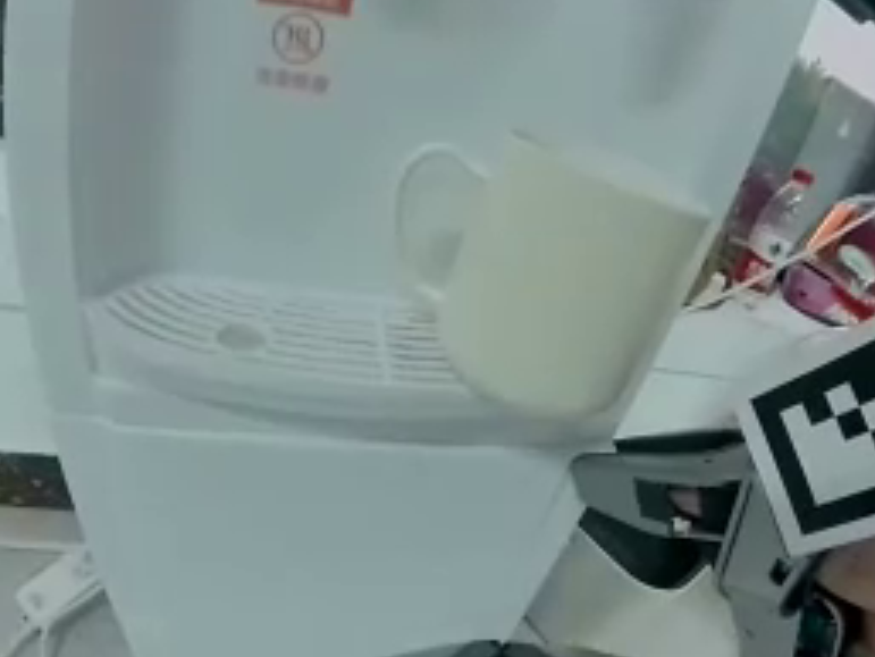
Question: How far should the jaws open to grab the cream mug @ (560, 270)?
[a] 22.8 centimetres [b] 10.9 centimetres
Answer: b

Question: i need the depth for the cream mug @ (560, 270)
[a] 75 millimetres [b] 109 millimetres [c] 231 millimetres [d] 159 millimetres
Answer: d

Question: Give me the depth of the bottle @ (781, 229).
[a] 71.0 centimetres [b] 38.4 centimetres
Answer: a

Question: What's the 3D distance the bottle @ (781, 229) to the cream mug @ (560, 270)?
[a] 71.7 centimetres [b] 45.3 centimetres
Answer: a

